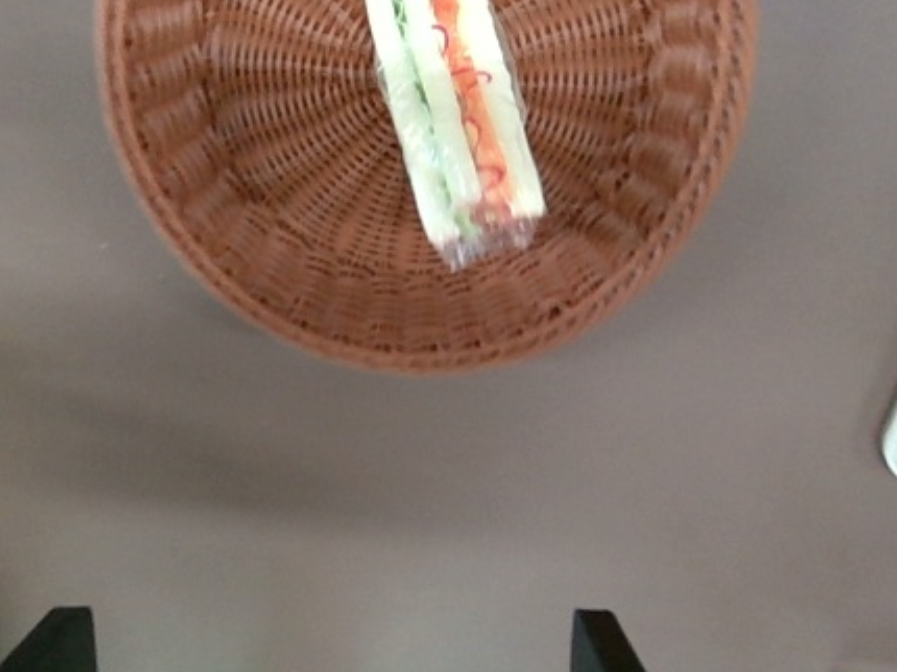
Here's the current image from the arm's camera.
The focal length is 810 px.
Query: How much further along its pointing direction must the tool tip go to reach the level of the basket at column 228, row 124? (Unit: inches) Leave out the unit.
Result: 11.2
Query: If I'm the end effector, what's the offset to the sandwich from my fingertips? (Unit: inches) Leave out the unit. Positive means right and down and forward.
Result: (1.3, -5.4, 7.5)
Query: alignment move for the basket? (Unit: inches) Leave out the unit. Use signs: + is right and down.
Result: (-3.0, -5.2)
